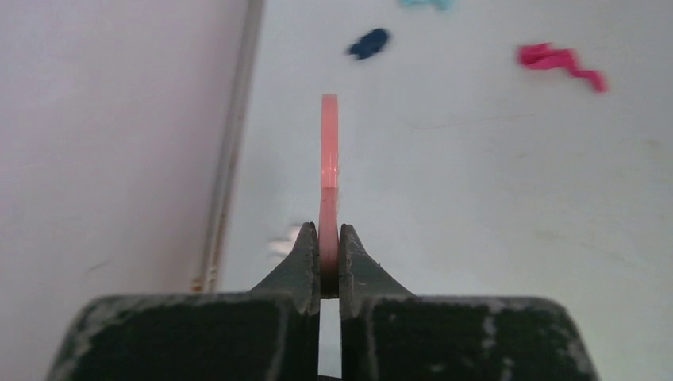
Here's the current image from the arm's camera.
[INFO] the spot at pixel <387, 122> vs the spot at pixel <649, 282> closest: The spot at pixel <649, 282>.
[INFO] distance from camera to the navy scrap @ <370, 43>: 0.476 m.
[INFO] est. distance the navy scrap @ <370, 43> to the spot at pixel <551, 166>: 0.282 m.
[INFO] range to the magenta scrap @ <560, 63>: 0.389 m.
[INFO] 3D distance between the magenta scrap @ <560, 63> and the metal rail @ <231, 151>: 0.464 m.
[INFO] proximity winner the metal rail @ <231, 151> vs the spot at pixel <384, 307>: The spot at pixel <384, 307>.
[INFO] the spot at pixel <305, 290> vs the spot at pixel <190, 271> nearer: The spot at pixel <305, 290>.
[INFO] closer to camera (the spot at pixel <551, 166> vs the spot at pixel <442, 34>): The spot at pixel <551, 166>.
